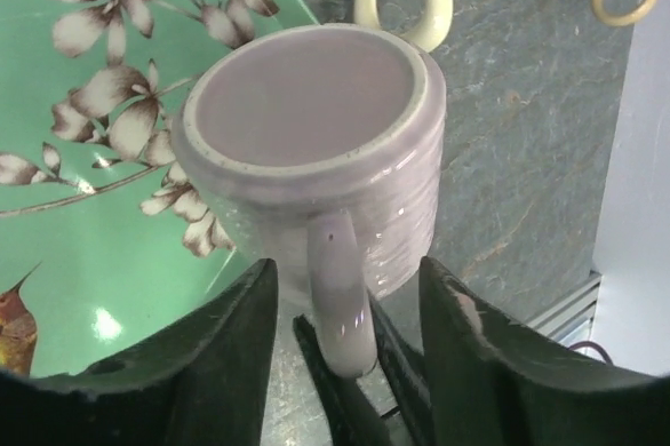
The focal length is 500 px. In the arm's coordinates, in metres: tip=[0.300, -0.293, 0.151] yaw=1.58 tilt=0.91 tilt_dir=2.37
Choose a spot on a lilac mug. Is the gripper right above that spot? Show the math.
Lilac mug: pixel (306, 129)
Where the gripper would land: (327, 259)
Error right in the image ≈ 0.009 m, after correcting for the viewing angle (in raw pixels, the point is left of the landing spot)
Error up in the image ≈ 0.038 m
Image right, in the arm's axes = (cos(yaw), sin(yaw)) = (cos(1.58), sin(1.58)) = (-0.009, 1.000)
Image up, in the arm's axes = (-sin(yaw), cos(yaw)) = (-1.000, -0.009)
Move = error right × image right + error up × image up = 0.009 × (-0.009, 1.000) + 0.038 × (-1.000, -0.009) = (-0.038, 0.009) m
Goal = tip + move = (0.300, -0.293) + (-0.038, 0.009) = (0.262, -0.284) m
Length of the move = √((-0.038)² + 0.009²) = 0.039 m
Lined up (within 0.02 m)? 0.039 ≥ 0.02, so no
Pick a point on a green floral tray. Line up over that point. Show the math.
Green floral tray: pixel (47, 33)
Where the gripper would land: (327, 259)
Error right in the image ≈ -0.042 m
Error up in the image ≈ 0.071 m
Image right, in the arm's axes = (cos(yaw), sin(yaw)) = (cos(1.58), sin(1.58)) = (-0.009, 1.000)
Image up, in the arm's axes = (-sin(yaw), cos(yaw)) = (-1.000, -0.009)
Move = error right × image right + error up × image up = -0.042 × (-0.009, 1.000) + 0.071 × (-1.000, -0.009) = (-0.071, -0.043) m
Goal = tip + move = (0.300, -0.293) + (-0.071, -0.043) = (0.229, -0.336) m
Length of the move = √((-0.071)² + (-0.043)²) = 0.083 m
Lined up before moving (within 0.02 m)? 0.083 ≥ 0.02, so no
